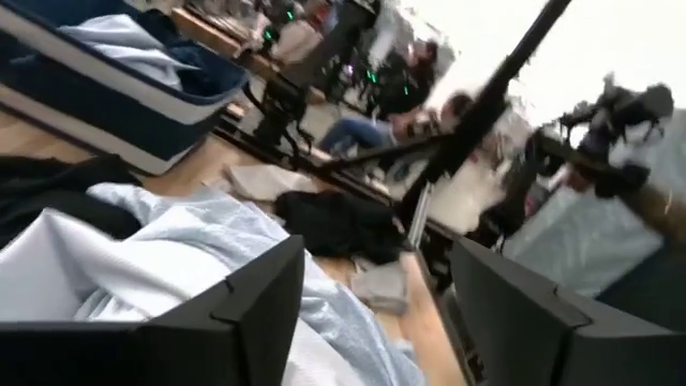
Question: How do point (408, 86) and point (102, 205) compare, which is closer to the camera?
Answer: It looks like point (102, 205) is nearer.

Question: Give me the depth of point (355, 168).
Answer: Maybe 90.5 cm.

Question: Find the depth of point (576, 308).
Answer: It's about 6.3 cm away.

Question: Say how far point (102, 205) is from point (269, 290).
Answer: Close to 28.9 cm.

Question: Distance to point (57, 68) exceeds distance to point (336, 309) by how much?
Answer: Roughly 11.5 cm farther from the camera.

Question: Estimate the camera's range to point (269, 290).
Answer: Looks like 7.2 cm.

